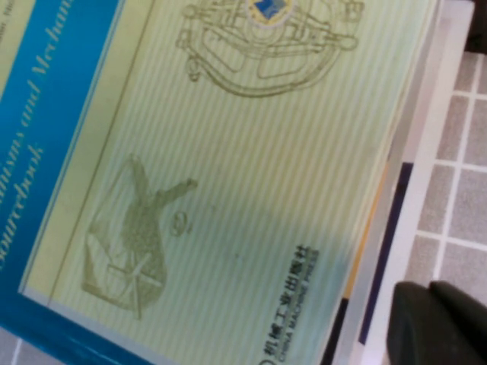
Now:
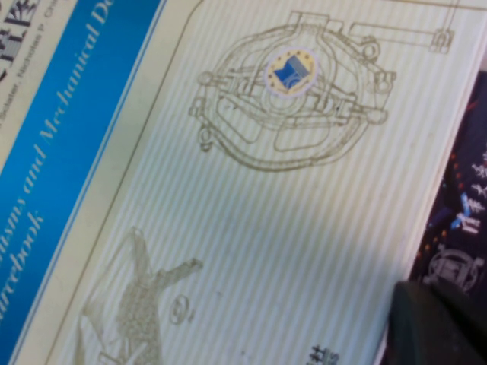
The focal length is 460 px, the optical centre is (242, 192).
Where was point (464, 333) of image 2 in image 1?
on the gripper
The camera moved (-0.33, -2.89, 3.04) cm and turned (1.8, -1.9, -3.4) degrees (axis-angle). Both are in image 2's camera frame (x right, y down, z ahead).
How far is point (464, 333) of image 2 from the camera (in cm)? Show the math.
In image 1: it moves with the camera, so can't triangulate
Depth ≈ 9.1 cm
